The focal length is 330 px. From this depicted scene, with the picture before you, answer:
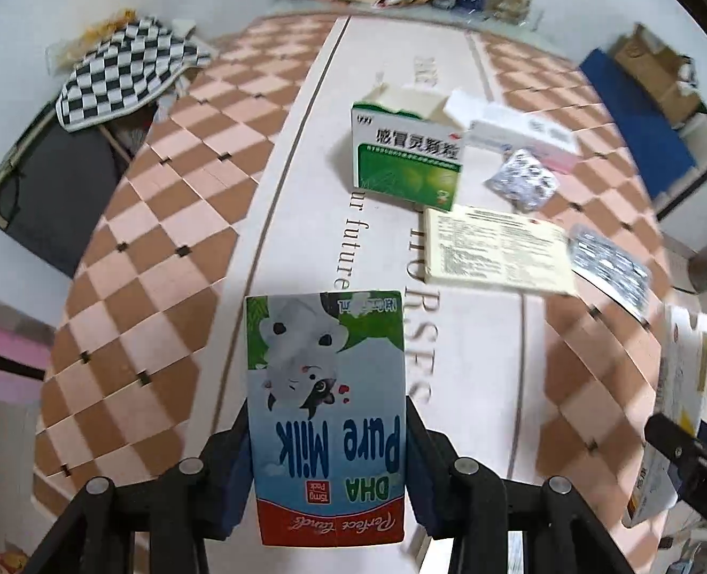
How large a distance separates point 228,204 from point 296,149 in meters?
0.09

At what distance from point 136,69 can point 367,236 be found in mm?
916

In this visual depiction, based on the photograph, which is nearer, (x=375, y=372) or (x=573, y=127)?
(x=375, y=372)

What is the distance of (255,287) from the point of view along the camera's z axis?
260 millimetres

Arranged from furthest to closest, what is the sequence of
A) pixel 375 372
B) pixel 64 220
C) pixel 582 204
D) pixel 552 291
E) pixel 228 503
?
pixel 64 220
pixel 582 204
pixel 552 291
pixel 375 372
pixel 228 503

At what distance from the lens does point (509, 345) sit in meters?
0.23

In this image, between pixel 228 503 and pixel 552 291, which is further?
pixel 552 291

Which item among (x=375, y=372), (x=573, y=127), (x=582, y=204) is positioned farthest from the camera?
(x=573, y=127)

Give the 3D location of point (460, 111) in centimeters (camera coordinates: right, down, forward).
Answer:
(11.5, -18.7, 29.9)

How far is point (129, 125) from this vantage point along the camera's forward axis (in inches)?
28.48

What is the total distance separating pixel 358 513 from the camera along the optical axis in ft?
0.28

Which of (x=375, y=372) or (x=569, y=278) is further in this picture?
(x=569, y=278)

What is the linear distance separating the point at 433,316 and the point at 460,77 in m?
0.36

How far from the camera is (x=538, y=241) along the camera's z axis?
25.8 centimetres

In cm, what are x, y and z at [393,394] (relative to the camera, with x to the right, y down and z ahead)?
(1.2, 3.2, 9.4)

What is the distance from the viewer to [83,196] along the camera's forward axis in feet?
2.22

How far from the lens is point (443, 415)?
8.50 inches

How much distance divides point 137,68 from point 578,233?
3.489ft

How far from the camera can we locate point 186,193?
1.004 ft

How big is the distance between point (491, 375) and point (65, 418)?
1.294 ft

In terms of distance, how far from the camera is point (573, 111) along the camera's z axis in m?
0.36

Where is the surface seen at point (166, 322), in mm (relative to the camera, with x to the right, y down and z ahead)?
(-161, 28, 250)

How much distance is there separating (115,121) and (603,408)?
117.0 centimetres
